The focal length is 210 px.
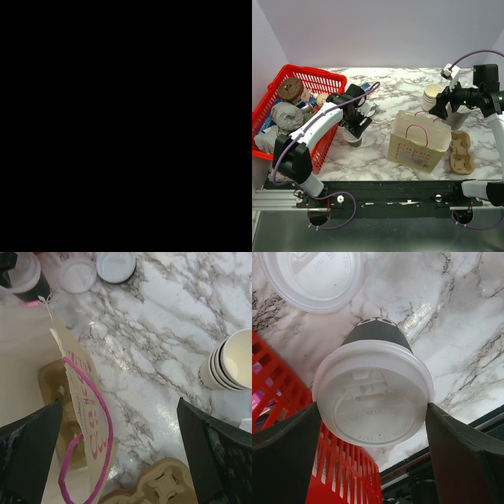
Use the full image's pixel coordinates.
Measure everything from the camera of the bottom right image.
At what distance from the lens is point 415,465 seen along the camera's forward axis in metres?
0.373

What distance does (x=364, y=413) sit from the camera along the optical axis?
5.68 inches

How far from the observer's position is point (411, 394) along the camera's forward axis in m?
0.133

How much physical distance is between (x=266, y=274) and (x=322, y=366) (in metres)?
0.133

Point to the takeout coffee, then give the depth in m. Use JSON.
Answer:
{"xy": [370, 409], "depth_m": 0.143}

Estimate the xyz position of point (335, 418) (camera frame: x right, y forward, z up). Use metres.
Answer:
(-0.030, 0.146, -0.028)

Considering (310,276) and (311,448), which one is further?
(310,276)

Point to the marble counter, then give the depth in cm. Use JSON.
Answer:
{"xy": [475, 330], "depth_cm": 23.2}

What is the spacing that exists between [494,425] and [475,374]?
11.0cm

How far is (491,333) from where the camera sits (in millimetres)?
232

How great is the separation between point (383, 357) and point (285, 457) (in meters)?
0.073

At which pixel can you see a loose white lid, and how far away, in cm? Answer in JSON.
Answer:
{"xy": [313, 276], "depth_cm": 20.5}

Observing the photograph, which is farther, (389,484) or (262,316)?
(389,484)

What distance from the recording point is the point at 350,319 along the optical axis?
22.9 centimetres

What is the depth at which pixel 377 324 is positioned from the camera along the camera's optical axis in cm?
20.0

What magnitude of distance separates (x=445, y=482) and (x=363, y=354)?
0.081 meters

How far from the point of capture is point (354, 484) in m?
0.261

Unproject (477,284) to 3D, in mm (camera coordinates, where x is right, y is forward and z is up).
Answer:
(100, 205, 95)

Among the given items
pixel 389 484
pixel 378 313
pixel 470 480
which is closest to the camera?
pixel 470 480

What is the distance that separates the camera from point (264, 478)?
0.241 feet
